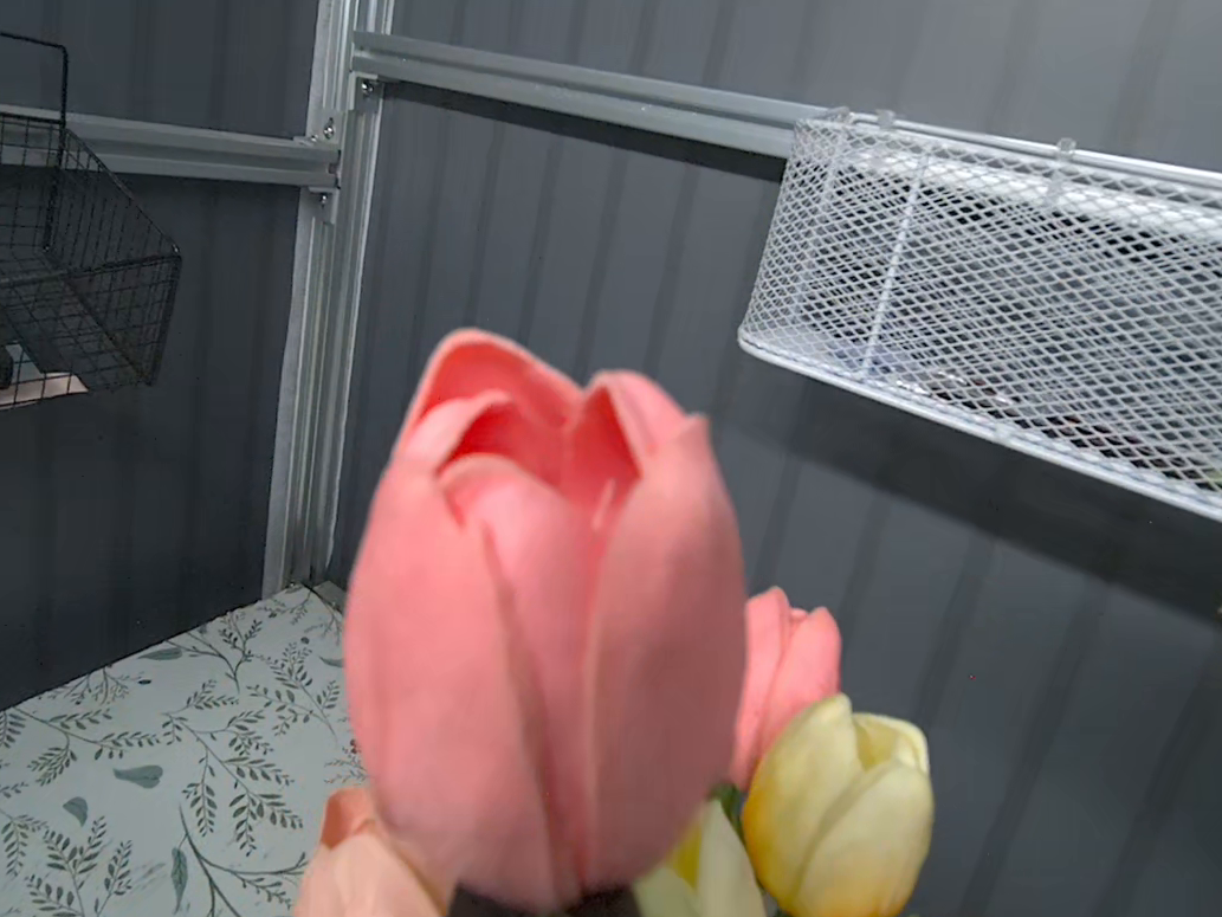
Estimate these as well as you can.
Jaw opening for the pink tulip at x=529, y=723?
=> 39 millimeters
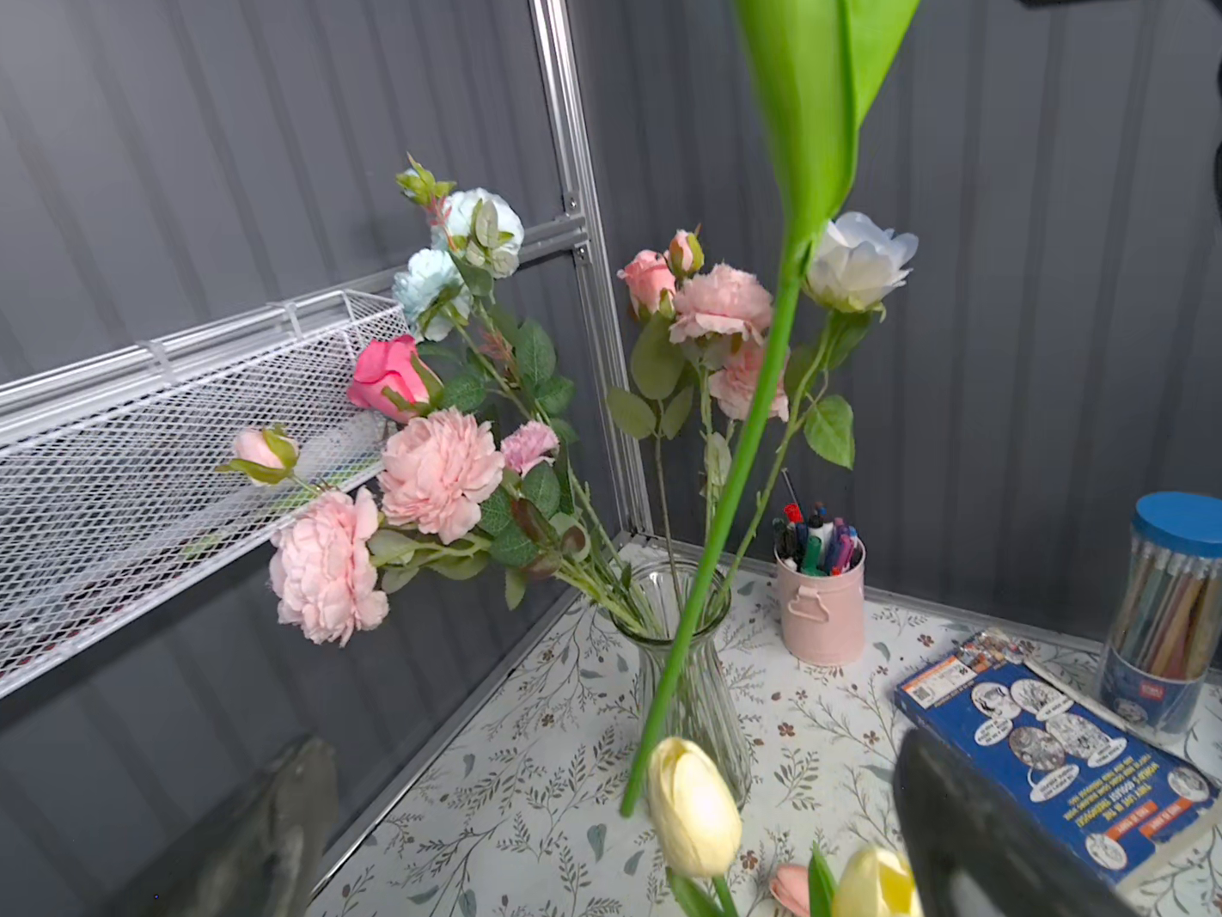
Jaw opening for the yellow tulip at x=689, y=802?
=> 30 millimeters
